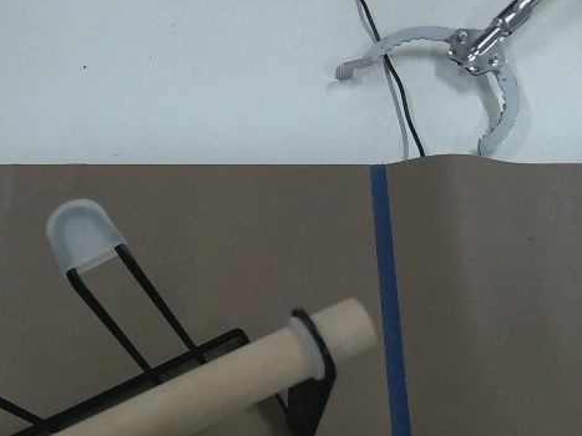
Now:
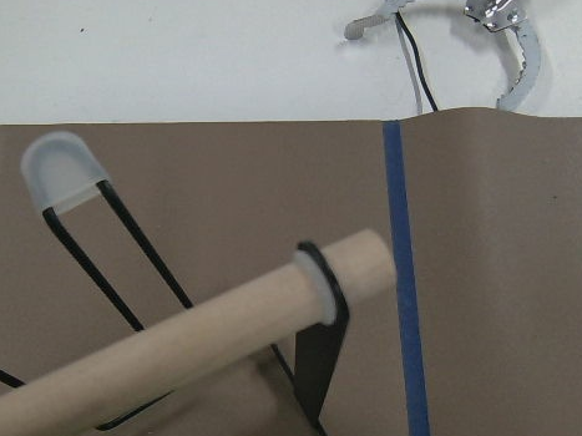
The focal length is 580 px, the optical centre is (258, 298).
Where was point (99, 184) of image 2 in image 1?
[116, 248]
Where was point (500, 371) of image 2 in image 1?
[478, 403]
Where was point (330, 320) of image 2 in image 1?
[320, 376]
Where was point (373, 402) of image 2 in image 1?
[360, 432]
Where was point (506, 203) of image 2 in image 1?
[485, 244]
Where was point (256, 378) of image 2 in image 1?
[250, 408]
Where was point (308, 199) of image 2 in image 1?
[300, 239]
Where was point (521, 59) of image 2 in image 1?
[501, 101]
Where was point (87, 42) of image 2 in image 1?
[90, 79]
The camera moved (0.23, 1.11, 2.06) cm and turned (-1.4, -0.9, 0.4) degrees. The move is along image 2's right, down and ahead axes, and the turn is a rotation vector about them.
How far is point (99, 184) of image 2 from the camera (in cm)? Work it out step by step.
Same point in image 1: (116, 248)
Lens distortion: small
Without the rotation = (116, 248) rotated by (1.4, 0.9, -0.4) degrees = (125, 235)
Shift in y = 235 − 184 = 51 px
Pixels from centre = 235 − 298 = -63 px
Depth = (focal length × move down − pixels from centre × move ahead) ÷ shift = (580 × 1.11 − (-63) × 2.06) ÷ 51 = (643.8 − (-129.78)) ÷ 51 = 773.58 ÷ 51 = 15.2 cm
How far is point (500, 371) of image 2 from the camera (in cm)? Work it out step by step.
Same point in image 1: (478, 403)
Lens distortion: small
Without the rotation = (478, 403) rotated by (1.4, 0.9, -0.4) degrees = (488, 387)
Shift in y = 387 − 371 = 16 px
Pixels from centre = 387 − 298 = 89 px
Depth = (focal length × move down − pixels from centre × move ahead) ÷ shift = (580 × 1.11 − 89 × 2.06) ÷ 16 = (643.8 − 183.34) ÷ 16 = 460.46 ÷ 16 = 28.8 cm
